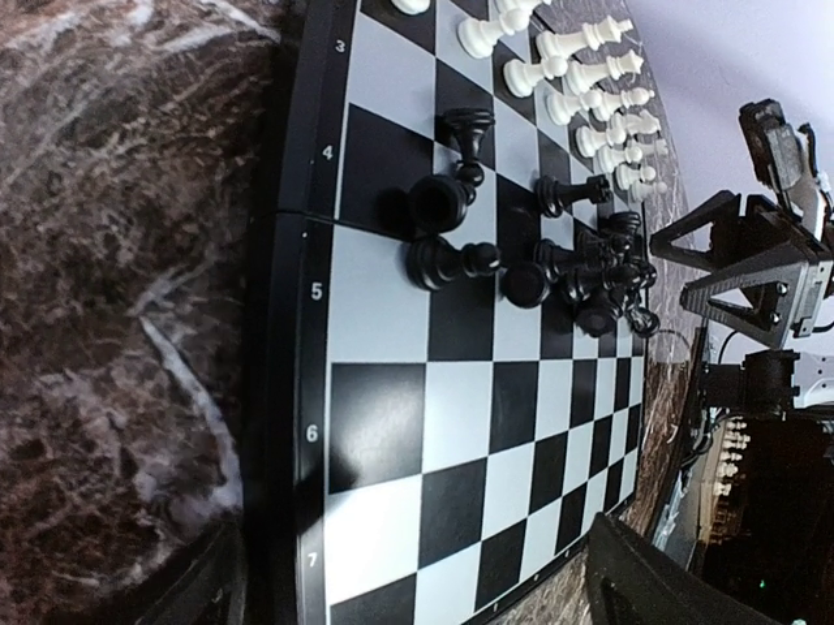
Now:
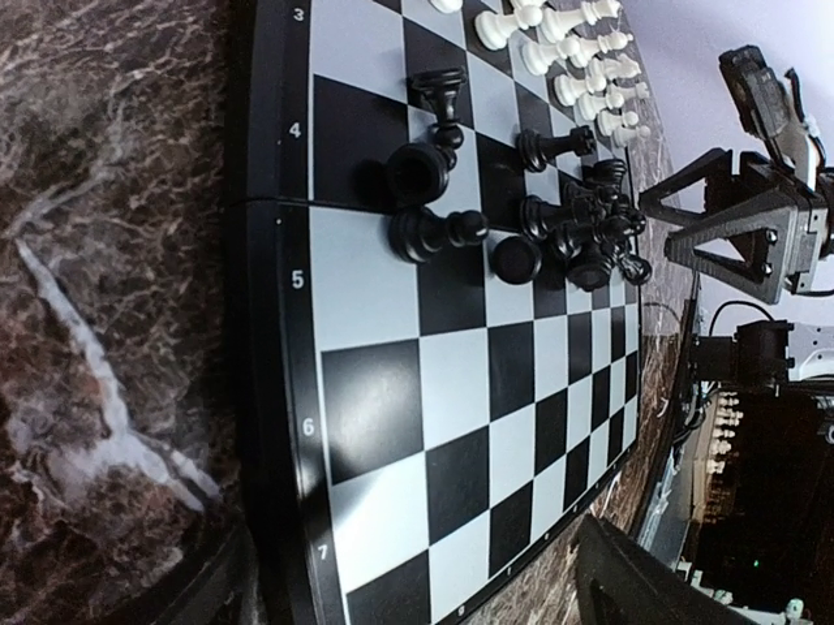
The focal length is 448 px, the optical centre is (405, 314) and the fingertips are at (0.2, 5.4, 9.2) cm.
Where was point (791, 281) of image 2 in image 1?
[795, 328]
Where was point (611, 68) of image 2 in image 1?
[633, 123]
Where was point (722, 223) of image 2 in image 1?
[736, 275]
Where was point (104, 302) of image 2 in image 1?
[221, 371]
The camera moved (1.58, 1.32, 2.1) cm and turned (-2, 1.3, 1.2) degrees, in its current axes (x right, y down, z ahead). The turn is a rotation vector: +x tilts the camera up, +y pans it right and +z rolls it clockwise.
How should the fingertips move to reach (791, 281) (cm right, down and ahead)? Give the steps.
In image 1: (795, 328)
Lens distortion: too large to triangulate
Depth ≈ 19.9 cm
Right of the camera ≈ 23.2 cm
Down from the camera ≈ -1.9 cm
Offset = (right, down, depth) - fingertips = (23.2, -1.9, 19.9) - (0.2, 5.4, 9.2) = (23.0, -7.3, 10.7) cm
If I closed now, would that point be between the fingertips? no
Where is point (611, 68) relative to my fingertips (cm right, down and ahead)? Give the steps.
In image 1: (633, 123)
Lens distortion: too large to triangulate
Depth ≈ 20.4 cm
Right of the camera ≈ 11.4 cm
Down from the camera ≈ -13.6 cm
Offset = (right, down, depth) - fingertips = (11.4, -13.6, 20.4) - (0.2, 5.4, 9.2) = (11.2, -19.0, 11.2) cm
If I closed now, would that point be between the fingertips? no
